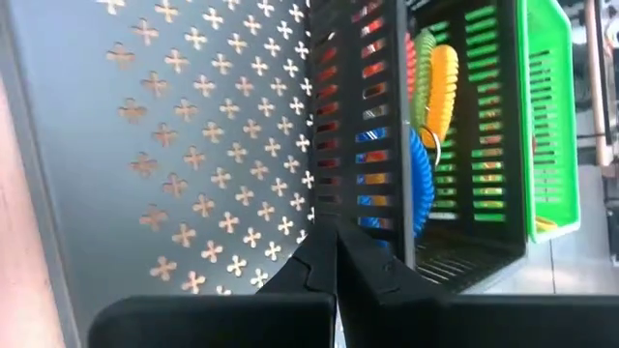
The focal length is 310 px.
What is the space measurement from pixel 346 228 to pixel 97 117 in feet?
0.668

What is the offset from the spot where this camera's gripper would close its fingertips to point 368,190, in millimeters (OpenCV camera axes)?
(38, -8, 140)

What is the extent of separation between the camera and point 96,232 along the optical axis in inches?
8.30

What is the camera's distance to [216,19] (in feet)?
0.902

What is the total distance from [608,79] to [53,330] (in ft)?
8.931

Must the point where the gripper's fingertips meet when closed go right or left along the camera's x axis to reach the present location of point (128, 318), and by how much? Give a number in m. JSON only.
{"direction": "left", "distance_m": 0.031}

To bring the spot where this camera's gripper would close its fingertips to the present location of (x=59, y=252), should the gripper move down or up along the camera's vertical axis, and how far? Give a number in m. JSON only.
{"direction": "down", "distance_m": 0.029}

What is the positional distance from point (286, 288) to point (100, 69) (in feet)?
0.756

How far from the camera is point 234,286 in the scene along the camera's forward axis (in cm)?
27.5

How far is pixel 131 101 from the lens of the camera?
0.228 metres

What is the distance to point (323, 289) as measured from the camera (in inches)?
2.41

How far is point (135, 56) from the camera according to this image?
0.759 feet

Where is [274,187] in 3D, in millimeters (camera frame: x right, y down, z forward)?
(-32, 9, 306)

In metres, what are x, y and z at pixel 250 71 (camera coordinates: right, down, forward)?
(-0.053, -0.100, 0.294)

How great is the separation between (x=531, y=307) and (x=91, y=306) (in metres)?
0.250

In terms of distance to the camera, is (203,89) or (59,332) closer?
(59,332)

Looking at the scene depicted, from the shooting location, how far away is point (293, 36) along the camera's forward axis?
1.079ft

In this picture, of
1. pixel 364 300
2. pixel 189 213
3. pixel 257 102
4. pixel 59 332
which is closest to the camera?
pixel 364 300

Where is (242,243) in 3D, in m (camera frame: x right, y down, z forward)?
(-0.058, 0.059, 0.281)

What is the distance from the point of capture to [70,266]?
201 mm

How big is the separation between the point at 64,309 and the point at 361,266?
0.713 feet

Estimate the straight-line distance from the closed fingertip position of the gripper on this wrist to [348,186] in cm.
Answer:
16.6

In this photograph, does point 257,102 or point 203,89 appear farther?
point 257,102

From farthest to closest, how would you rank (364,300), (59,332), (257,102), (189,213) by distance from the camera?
1. (257,102)
2. (189,213)
3. (59,332)
4. (364,300)

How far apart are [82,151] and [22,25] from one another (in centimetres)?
8.1

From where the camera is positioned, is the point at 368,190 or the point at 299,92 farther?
the point at 299,92

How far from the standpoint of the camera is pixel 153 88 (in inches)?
9.40
